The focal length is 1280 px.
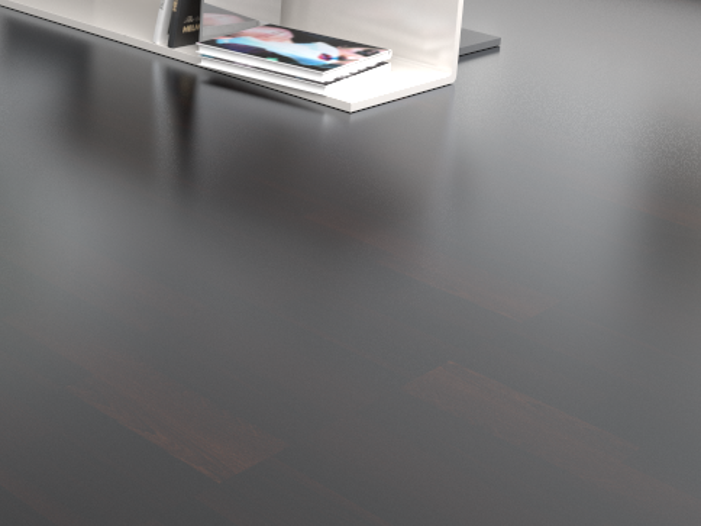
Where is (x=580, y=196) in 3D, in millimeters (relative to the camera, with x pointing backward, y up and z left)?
(-1759, 91, -317)

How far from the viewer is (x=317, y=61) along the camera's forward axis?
2133 millimetres

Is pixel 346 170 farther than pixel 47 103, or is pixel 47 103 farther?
pixel 47 103

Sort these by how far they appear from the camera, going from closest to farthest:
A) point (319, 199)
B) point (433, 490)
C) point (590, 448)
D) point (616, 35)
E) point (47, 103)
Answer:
point (433, 490), point (590, 448), point (319, 199), point (47, 103), point (616, 35)

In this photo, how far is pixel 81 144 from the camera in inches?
71.5

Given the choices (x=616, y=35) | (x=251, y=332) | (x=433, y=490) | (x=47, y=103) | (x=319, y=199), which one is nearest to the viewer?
(x=433, y=490)

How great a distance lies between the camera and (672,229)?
167 cm

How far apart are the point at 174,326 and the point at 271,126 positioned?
68cm

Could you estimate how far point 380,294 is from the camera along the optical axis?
56.2 inches

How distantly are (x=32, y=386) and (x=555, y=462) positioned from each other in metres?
0.47

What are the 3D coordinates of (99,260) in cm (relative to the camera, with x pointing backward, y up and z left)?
(-146, 1, 28)

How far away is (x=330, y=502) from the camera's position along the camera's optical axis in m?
1.07

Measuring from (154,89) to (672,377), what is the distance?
3.60 ft

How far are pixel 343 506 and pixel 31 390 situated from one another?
12.6 inches

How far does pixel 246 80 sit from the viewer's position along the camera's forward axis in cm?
217

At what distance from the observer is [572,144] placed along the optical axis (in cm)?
198

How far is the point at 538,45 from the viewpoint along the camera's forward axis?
257cm

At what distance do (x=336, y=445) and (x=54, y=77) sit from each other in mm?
1174

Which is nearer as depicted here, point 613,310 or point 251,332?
point 251,332

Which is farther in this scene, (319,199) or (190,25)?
(190,25)

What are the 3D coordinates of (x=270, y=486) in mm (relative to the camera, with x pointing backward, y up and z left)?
(-1082, -176, 64)

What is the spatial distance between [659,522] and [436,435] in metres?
0.21

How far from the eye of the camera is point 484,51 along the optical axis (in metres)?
2.49
